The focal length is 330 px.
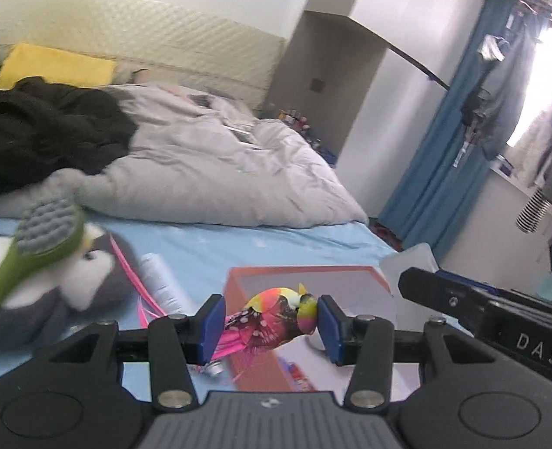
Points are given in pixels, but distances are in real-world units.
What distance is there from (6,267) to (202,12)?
70.46 inches

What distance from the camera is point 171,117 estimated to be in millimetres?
1037

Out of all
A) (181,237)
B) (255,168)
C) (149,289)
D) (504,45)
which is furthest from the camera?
(504,45)

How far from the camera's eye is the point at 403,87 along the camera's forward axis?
6.276ft

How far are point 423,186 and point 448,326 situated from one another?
2546 mm

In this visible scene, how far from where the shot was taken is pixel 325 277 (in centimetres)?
58.3

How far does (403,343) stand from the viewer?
93 millimetres

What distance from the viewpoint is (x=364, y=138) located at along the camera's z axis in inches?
80.60

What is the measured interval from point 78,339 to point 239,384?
1.287 feet

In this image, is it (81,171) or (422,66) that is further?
(422,66)

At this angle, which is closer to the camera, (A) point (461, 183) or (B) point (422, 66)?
(B) point (422, 66)

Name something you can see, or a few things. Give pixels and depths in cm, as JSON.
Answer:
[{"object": "small bright parrot toy", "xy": [277, 317], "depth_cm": 14.6}, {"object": "open pink-edged box", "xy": [316, 284], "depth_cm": 58.2}, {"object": "green long-handled brush", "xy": [11, 267], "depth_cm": 30.0}, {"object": "crumpled grey duvet", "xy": [207, 171], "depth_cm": 74.9}, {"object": "white tube", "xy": [159, 280], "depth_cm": 48.5}, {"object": "black coat", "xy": [25, 136], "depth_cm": 46.8}]

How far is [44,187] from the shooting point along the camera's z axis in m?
0.513

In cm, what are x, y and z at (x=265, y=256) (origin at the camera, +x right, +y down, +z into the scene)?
(-2.3, 7.1, 73.4)

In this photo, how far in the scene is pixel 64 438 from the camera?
1.59 inches

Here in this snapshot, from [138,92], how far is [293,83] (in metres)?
1.355

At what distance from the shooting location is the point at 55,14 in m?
1.166

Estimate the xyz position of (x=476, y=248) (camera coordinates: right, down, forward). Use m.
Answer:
(1.483, 0.174, 2.074)
